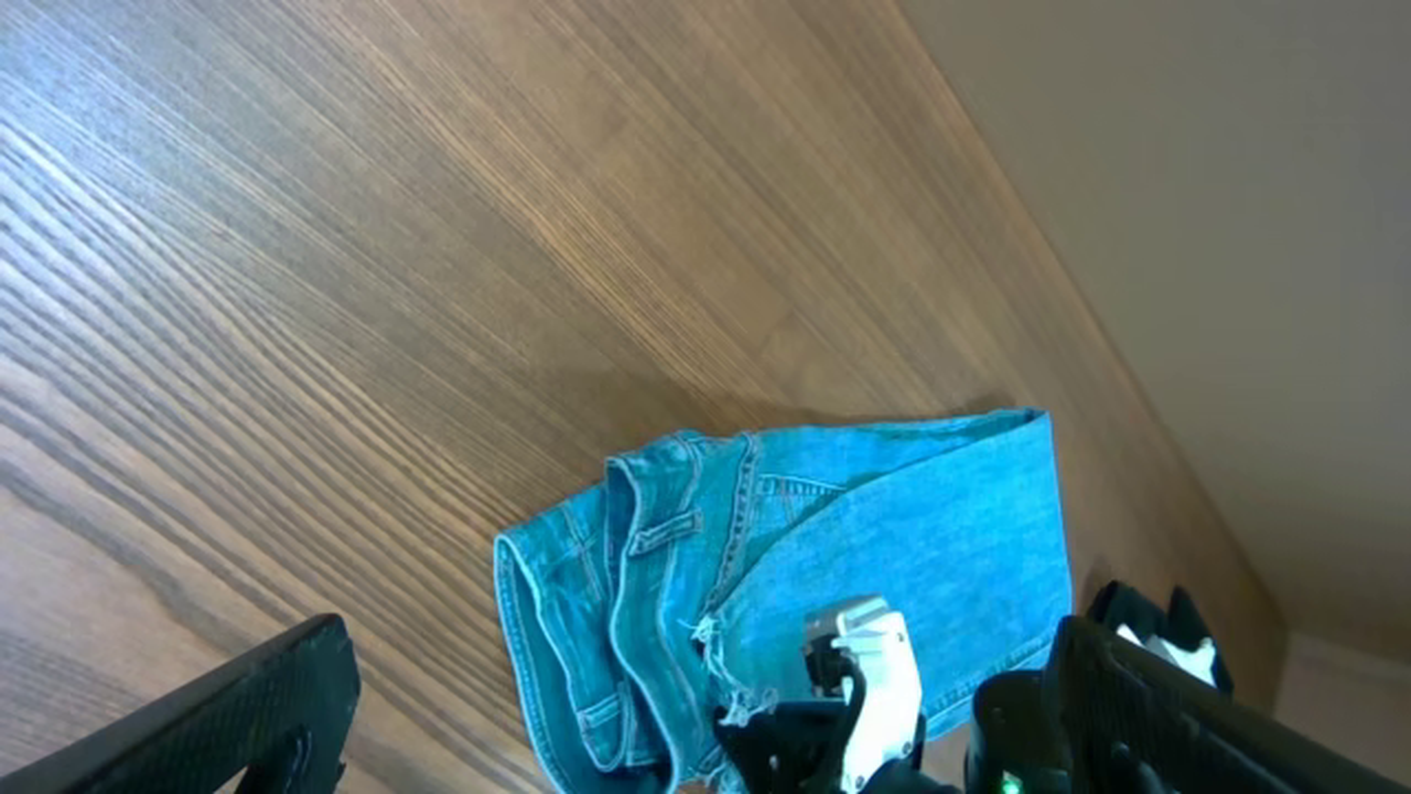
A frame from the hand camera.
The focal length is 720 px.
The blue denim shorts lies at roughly 41.9 centimetres from the camera.
